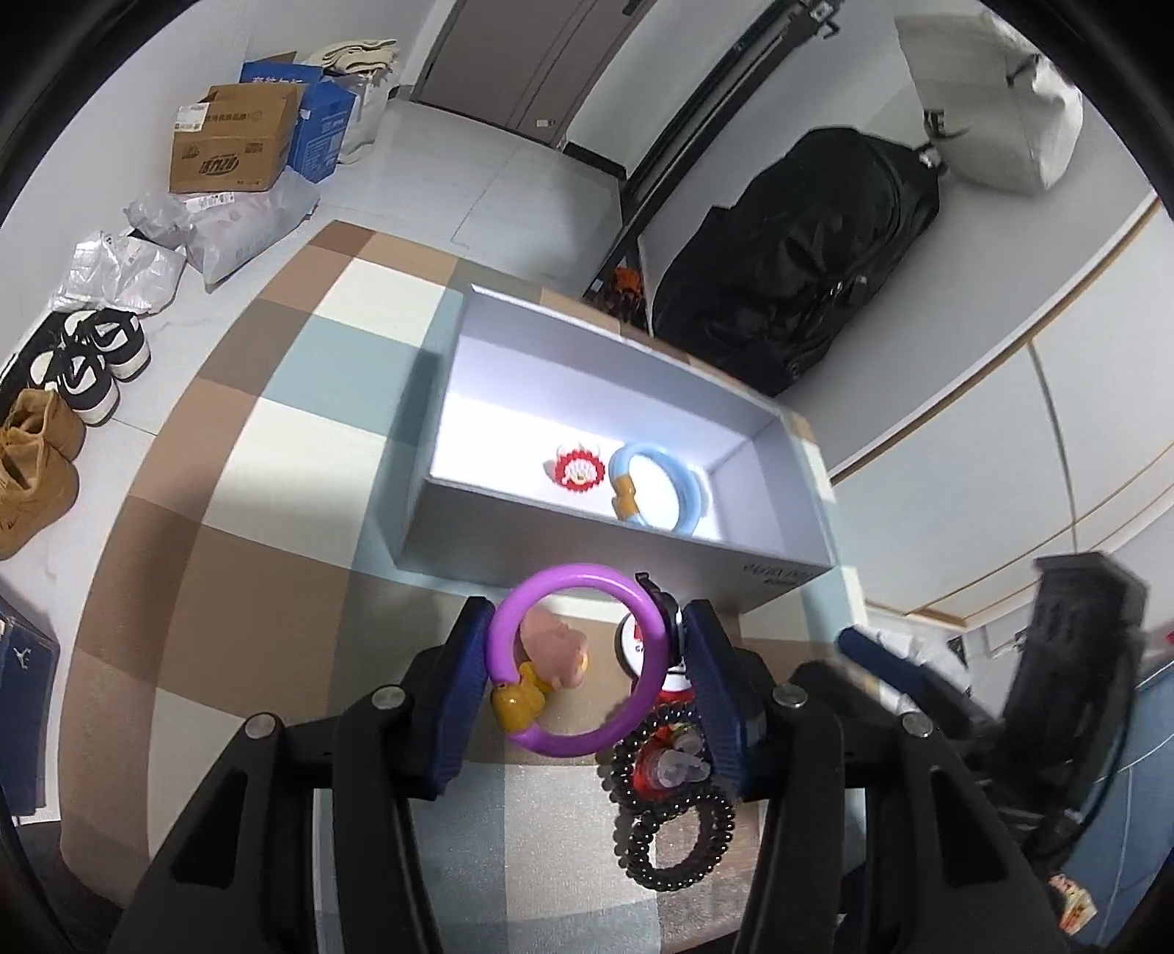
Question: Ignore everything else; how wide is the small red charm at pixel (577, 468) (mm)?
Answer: 23 millimeters or so.

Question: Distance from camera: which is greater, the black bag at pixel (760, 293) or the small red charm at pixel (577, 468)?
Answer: the black bag

